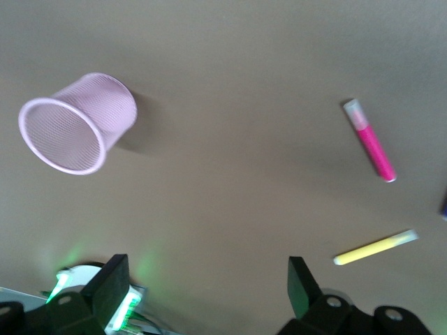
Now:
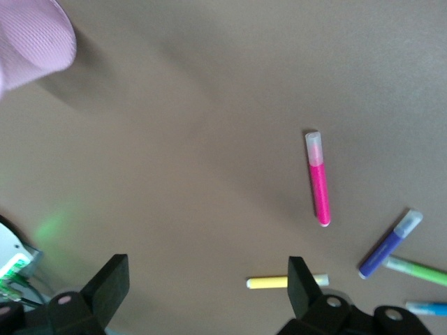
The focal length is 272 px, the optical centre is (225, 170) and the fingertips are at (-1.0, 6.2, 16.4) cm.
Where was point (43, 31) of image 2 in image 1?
[113, 104]
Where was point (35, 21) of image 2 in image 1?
[108, 99]
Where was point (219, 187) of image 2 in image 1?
[282, 179]
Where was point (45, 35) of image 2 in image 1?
[115, 106]
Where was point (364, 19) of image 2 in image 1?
out of view
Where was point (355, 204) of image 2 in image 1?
[413, 151]
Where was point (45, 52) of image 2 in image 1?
[117, 119]
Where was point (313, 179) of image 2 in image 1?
[364, 142]
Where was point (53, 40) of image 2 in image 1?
[120, 107]
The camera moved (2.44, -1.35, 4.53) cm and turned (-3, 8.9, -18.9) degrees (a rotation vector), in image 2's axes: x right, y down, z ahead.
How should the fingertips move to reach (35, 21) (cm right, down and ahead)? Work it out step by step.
Same point in image 1: (108, 99)
Lens distortion: small
With the camera's turn undone = (108, 99) rotated by (3, -8.9, 18.9) degrees = (88, 33)
Shift in x = 88 - 35 = 53 px
Pixels from centre = 88 - 225 = -137 px
Depth = (focal length · move right - pixels from centre · move ahead) / shift = (272 · 2.44 - (-137) · 4.53) / 53 = (663.68 - (-620.61)) / 53 = 1284.29 / 53 = 24.2 cm
Right of the camera ≈ -17.1 cm
Down from the camera ≈ -13.4 cm
From the fingertips = (right, down, depth) - fingertips = (-17.1, -13.4, 24.2) - (-1.0, 6.2, 16.4) = (-16.1, -19.6, 7.8) cm
Between the fingers? no
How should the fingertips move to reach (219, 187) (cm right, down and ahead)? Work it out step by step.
Same point in image 1: (282, 179)
Lens distortion: small
With the camera's turn undone = (282, 179) rotated by (3, -8.9, 18.9) degrees = (236, 176)
Shift in x = 236 - 219 = 17 px
Pixels from centre = 236 - 225 = 11 px
Depth = (focal length · move right - pixels from centre · move ahead) / shift = (272 · 2.44 - 11 · 4.53) / 17 = (663.68 - 49.83) / 17 = 613.85 / 17 = 36.1 cm
Right of the camera = (x - centre x) · depth / focal length = (219 - 225) · 36.1 / 272 = -0.8 cm
Down from the camera = (y - centre y) · depth / focal length = (187 - 170) · 36.1 / 272 = 2.3 cm
From the fingertips = (right, down, depth) - fingertips = (-0.8, 2.3, 36.1) - (-1.0, 6.2, 16.4) = (0.2, -3.9, 19.7) cm
Between the fingers? no
